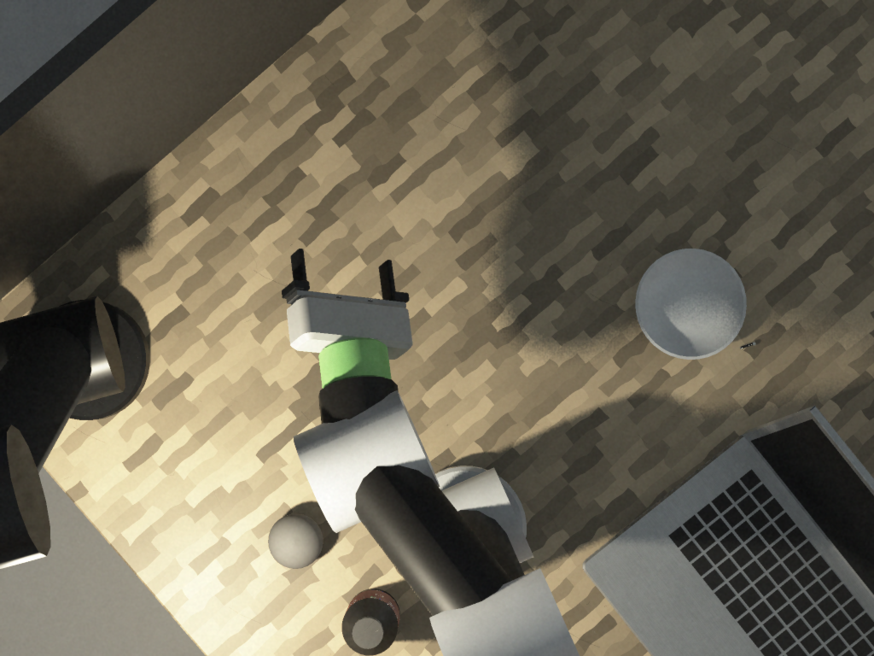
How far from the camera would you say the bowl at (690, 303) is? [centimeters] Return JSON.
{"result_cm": 213}

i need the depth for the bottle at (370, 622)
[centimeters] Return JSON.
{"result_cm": 197}

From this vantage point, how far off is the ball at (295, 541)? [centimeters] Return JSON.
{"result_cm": 207}

